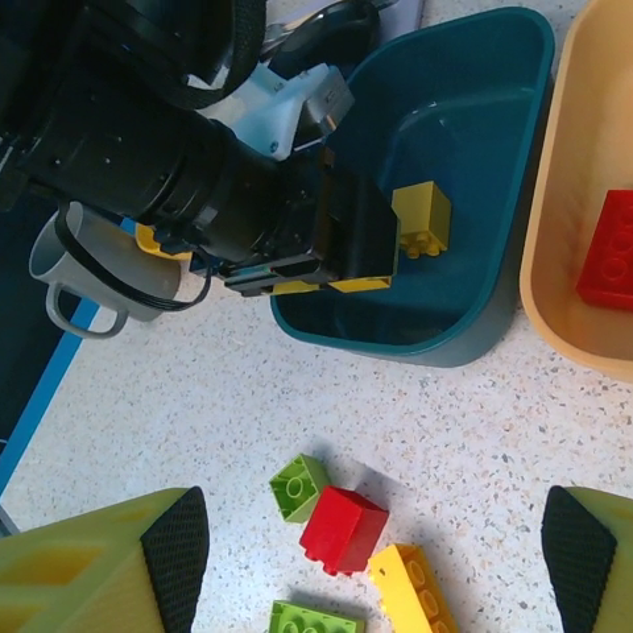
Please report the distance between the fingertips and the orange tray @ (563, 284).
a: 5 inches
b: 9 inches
b
